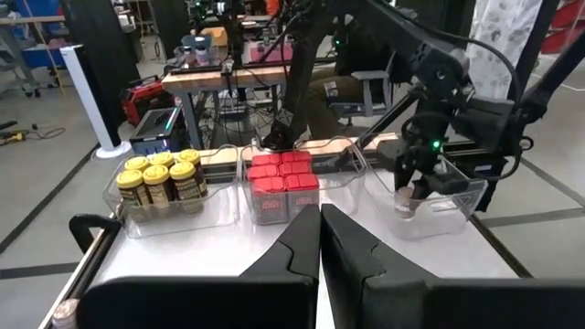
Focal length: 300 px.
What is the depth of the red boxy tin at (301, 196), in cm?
58.1
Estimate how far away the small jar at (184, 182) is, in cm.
64.8
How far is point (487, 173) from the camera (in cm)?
77.8
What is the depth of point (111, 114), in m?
2.746
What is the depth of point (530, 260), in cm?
145.2
